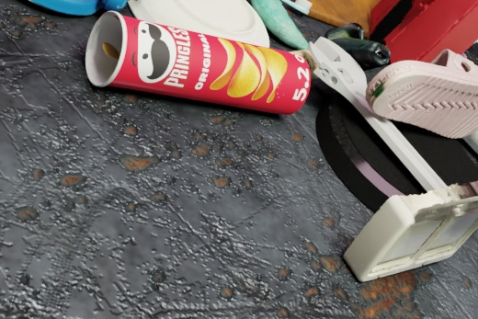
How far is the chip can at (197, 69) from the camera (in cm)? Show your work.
Opposite edges: (85, 45), (312, 80)
Real size across the view ≈ 22.7 cm
Size in pixels = √((312 − 85)² + (80 − 45)²) = 230 px
Focal length ≈ 840 px
Depth = focal length × real size ÷ size in pixels = 840 × 22.7 ÷ 230 = 82.9 cm
